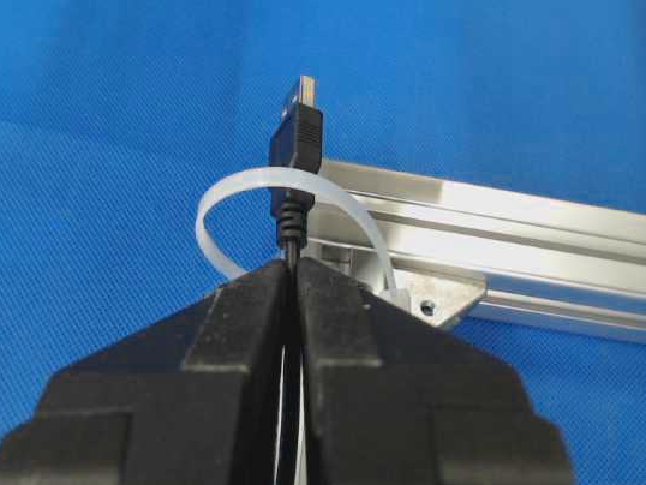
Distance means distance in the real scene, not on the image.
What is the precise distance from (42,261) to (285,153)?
10.0cm

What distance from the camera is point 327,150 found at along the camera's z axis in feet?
0.872

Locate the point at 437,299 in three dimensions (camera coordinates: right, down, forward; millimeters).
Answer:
(31, 16, 215)

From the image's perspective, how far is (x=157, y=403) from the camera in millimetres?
87

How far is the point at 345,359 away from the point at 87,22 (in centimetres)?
22.0

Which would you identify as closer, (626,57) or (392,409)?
(392,409)

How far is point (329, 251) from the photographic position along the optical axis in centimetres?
21.2

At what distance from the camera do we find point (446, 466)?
3.09 inches

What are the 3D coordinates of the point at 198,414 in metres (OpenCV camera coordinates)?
(-0.014, 0.019, 0.086)

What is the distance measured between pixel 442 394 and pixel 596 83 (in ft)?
0.819

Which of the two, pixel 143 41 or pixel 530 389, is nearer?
pixel 530 389

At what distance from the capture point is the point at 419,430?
0.082m

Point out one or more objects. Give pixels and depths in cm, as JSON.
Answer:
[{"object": "plug", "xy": [300, 132], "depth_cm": 15.8}]

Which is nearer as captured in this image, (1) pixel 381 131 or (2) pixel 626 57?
(1) pixel 381 131

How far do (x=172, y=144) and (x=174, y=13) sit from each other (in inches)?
2.43

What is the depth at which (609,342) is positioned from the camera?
0.807 ft

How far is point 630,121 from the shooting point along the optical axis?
299mm

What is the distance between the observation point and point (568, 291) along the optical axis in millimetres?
222
